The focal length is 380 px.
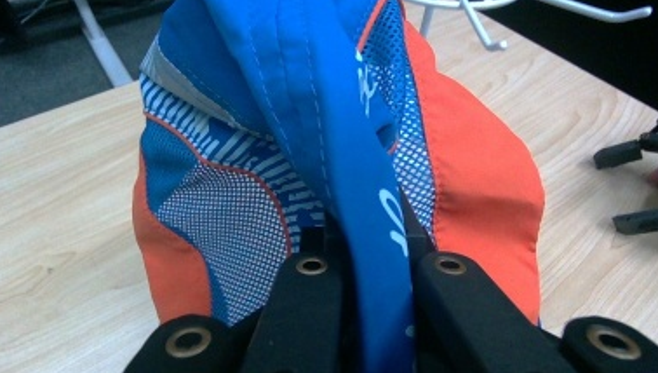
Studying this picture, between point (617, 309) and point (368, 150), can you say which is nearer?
point (368, 150)

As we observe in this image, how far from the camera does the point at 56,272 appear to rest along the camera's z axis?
0.981ft

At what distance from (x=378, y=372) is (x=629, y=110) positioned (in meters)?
0.556

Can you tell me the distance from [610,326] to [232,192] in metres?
0.095

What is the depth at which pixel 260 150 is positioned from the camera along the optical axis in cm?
11.0

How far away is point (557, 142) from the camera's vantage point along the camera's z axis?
0.434 metres

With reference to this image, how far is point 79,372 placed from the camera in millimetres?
257

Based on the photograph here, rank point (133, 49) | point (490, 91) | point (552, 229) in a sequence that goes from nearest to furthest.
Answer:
point (552, 229) < point (490, 91) < point (133, 49)

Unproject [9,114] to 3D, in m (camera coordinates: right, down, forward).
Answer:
(-1.068, -0.242, 1.244)

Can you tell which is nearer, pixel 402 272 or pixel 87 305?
pixel 402 272

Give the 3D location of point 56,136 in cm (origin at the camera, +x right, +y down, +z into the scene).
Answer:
(-28.3, -5.2, 38.7)

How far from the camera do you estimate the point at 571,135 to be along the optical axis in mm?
442

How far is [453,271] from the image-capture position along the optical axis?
0.243ft

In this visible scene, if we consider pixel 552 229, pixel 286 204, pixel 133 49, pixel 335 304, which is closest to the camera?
pixel 335 304

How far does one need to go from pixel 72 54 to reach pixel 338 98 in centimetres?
177.5

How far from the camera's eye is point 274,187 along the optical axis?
0.357ft

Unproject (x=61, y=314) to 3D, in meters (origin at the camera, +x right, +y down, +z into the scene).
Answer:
(-0.203, 0.097, 0.280)

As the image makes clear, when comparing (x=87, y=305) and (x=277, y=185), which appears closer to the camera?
(x=277, y=185)

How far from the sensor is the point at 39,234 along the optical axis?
31.9cm

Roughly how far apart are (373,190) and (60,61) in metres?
1.769

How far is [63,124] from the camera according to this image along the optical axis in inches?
15.68

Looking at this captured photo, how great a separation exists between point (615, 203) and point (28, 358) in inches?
20.79

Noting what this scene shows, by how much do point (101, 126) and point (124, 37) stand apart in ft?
4.649
